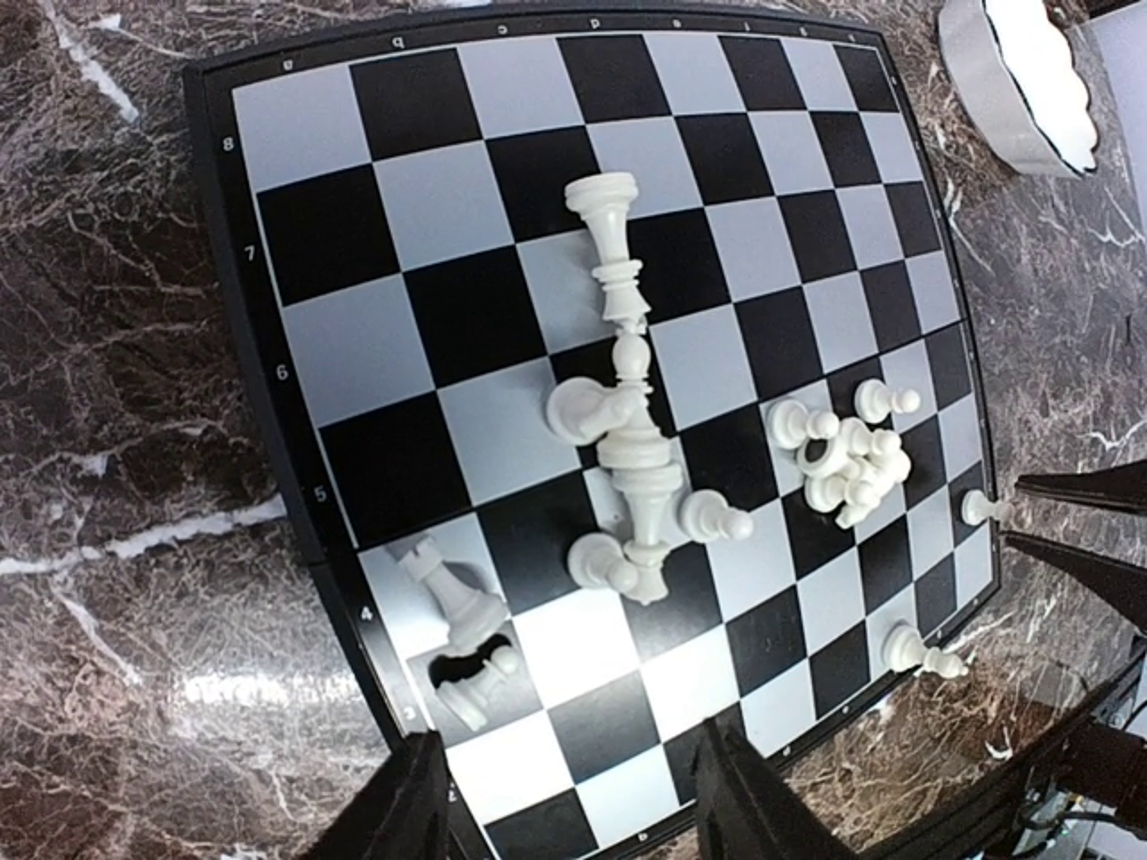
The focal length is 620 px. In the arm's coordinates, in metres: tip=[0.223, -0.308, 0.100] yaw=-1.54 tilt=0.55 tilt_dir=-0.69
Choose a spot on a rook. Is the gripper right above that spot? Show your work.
Rook: at (445, 597)
Where the gripper would land: (488, 651)
Offset right in the image ≈ -0.009 m
Offset up in the image ≈ 0.013 m
Image right, in the arm's axes = (cos(yaw), sin(yaw)) = (cos(-1.54), sin(-1.54)) = (0.031, -1.000)
Image up, in the arm's axes = (-sin(yaw), cos(yaw)) = (1.000, 0.031)
Move = offset right × image right + offset up × image up = -0.009 × (0.031, -1.000) + 0.013 × (1.000, 0.031) = (0.013, 0.009) m
New position = tip + move = (0.223, -0.308) + (0.013, 0.009) = (0.236, -0.299) m
Distance to move = √(0.013² + 0.009²) = 0.016 m
Lined up (within 0.02 m)? 0.016 < 0.02, so yes
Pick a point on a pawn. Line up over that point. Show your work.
Pawn: at (914, 649)
Where the gripper would land: (488, 651)
Offset right in the image ≈ 0.171 m
Offset up in the image ≈ -0.036 m
Image right, in the arm's axes = (cos(yaw), sin(yaw)) = (cos(-1.54), sin(-1.54)) = (0.031, -1.000)
Image up, in the arm's axes = (-sin(yaw), cos(yaw)) = (1.000, 0.031)
Move = offset right × image right + offset up × image up = 0.171 × (0.031, -1.000) + (-0.036) × (1.000, 0.031) = (-0.031, -0.172) m
New position = tip + move = (0.223, -0.308) + (-0.031, -0.172) = (0.192, -0.480) m
Distance to move = √((-0.031)² + (-0.172)²) = 0.175 m
Lined up before the move (within 0.02 m)? 0.175 ≥ 0.02, so no
